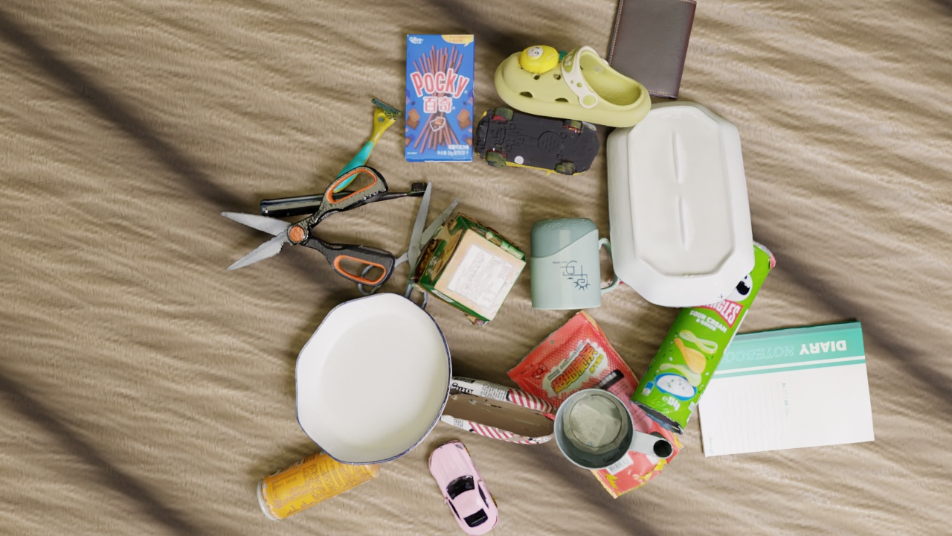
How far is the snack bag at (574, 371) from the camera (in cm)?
83.9
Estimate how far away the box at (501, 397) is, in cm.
81.7
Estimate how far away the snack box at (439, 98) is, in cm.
85.8
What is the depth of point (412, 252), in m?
0.857
